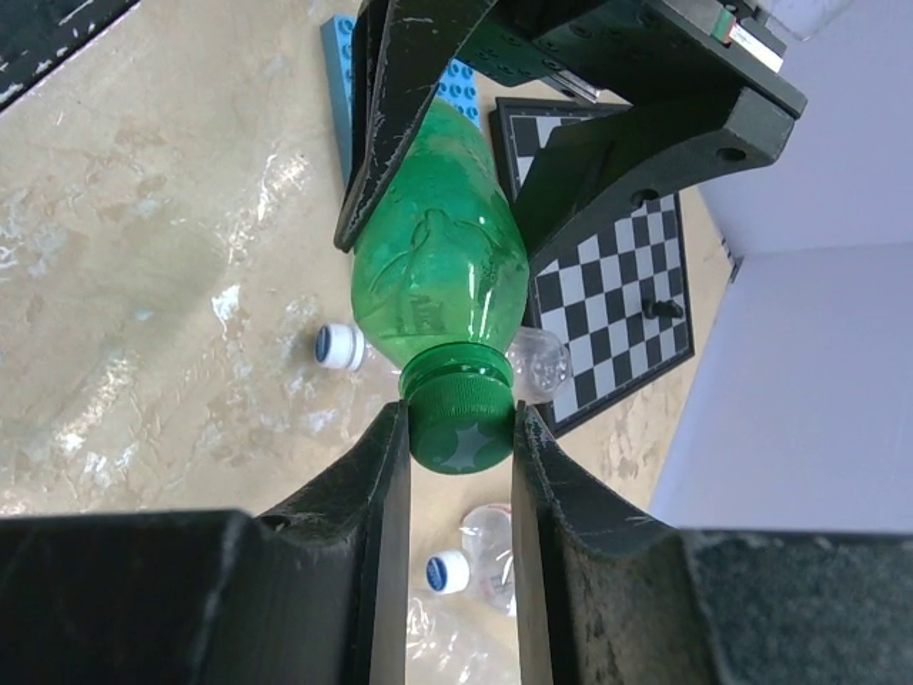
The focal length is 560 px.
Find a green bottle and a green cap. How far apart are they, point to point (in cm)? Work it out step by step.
Green bottle: at (442, 267), depth: about 16.7 cm
Green cap: at (454, 386), depth: about 14.3 cm
Gap in the image plane: about 3.4 cm
Depth gap = 16.7 - 14.3 = 2.4 cm
Distance = sqrt(gap in the image plane^2 + depth gap^2) = sqrt(3.4^2 + 2.4^2) = 4.2 cm
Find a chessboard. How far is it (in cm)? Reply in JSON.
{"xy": [588, 298], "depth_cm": 57.3}
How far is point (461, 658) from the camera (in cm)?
41.5
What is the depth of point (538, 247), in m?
0.20
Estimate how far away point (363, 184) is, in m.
0.18
